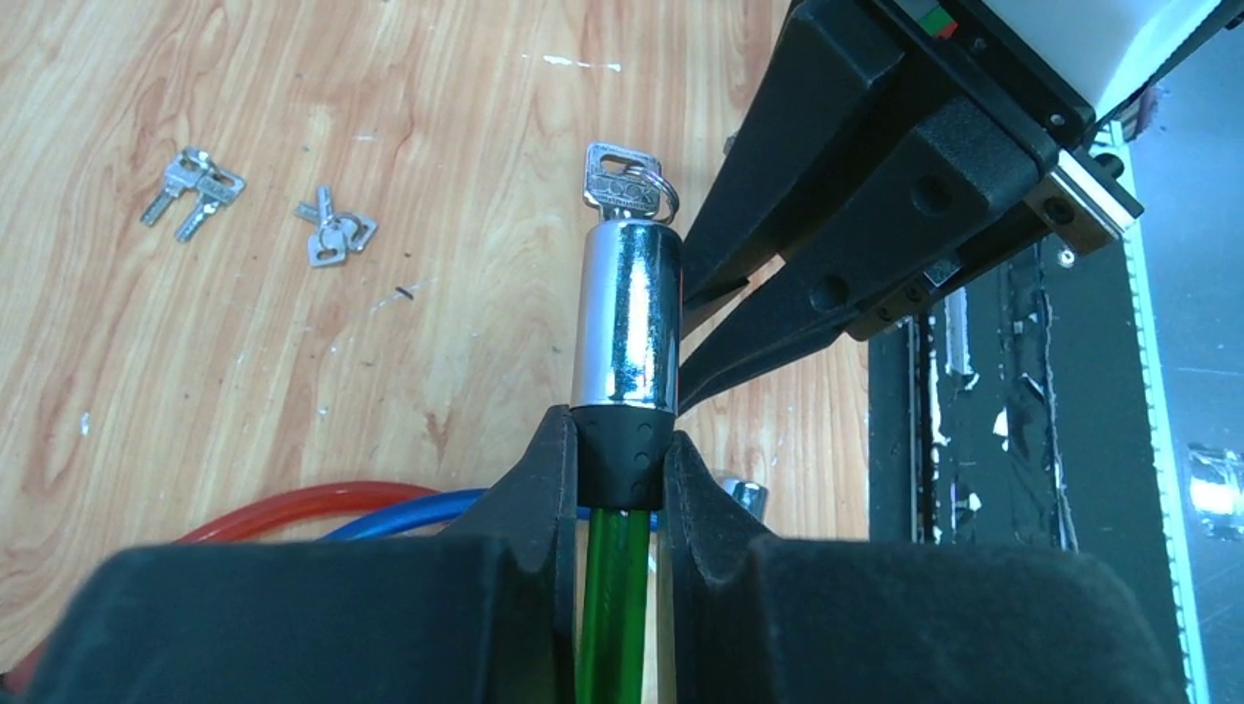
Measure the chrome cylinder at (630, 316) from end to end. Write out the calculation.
Actual span: about 3.8 cm
Opposite edges: (624, 404), (637, 220)
Span in pixels = sqrt((637 - 624)^2 + (404 - 220)^2) = 184 px
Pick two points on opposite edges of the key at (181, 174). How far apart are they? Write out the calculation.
Actual span: about 3.7 cm
Opposite edges: (147, 207), (205, 153)
Span in pixels = sqrt((205 - 147)^2 + (207 - 153)^2) = 79 px
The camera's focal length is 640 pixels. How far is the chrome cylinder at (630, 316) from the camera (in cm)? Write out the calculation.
Distance from the camera = focal length * actual span / span in pixels = 640 * 3.8 / 184 = 13.2 cm
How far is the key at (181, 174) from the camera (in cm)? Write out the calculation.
Distance from the camera = focal length * actual span / span in pixels = 640 * 3.7 / 79 = 30.0 cm
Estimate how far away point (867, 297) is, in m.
0.135
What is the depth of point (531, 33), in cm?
35.5
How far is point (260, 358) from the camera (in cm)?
28.7
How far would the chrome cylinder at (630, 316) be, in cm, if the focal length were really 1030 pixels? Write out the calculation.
Distance from the camera = focal length * actual span / span in pixels = 1030 * 3.8 / 184 = 21.3 cm
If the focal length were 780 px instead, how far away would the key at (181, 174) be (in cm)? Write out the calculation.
Distance from the camera = focal length * actual span / span in pixels = 780 * 3.7 / 79 = 36.5 cm
